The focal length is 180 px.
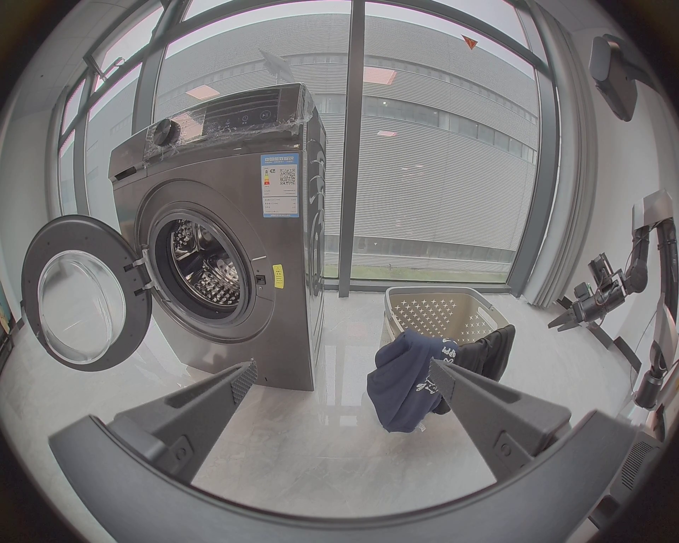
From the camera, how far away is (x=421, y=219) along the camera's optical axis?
3.528 feet

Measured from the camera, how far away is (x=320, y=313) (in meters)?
0.673

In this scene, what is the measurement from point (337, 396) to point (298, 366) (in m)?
0.215

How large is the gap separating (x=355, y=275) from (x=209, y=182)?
3.473 ft

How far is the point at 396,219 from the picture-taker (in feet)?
3.546

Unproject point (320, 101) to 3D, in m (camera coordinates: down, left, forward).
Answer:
(-0.868, 0.097, 0.732)

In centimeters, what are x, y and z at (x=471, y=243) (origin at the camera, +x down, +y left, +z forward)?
(-20.1, -95.1, 114.1)

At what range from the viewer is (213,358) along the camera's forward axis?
20.57 inches

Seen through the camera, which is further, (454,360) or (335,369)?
(335,369)

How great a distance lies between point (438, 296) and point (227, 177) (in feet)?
2.304

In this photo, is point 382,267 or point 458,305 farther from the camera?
point 382,267

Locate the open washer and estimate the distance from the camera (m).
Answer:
(284, 284), 0.372 m

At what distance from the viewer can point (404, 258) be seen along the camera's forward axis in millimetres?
1204

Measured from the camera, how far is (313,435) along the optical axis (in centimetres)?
44.5

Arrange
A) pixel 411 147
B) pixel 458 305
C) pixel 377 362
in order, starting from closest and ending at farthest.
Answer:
pixel 377 362, pixel 458 305, pixel 411 147

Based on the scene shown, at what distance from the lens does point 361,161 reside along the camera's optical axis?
0.928 m

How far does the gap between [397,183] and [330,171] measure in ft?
1.288

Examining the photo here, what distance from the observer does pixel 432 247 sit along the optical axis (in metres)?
1.164
